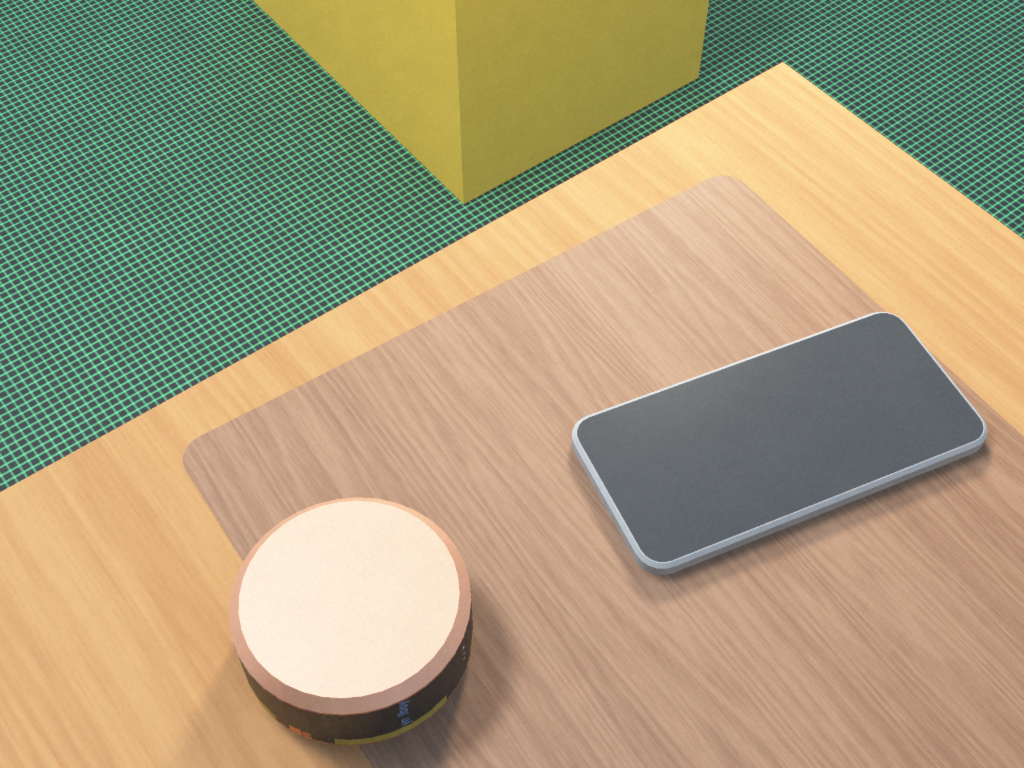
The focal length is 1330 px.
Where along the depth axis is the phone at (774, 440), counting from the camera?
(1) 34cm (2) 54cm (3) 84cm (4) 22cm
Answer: 2
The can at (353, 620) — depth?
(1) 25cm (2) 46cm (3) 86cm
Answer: 2
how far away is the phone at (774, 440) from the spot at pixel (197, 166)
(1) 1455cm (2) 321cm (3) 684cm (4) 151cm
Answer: 4
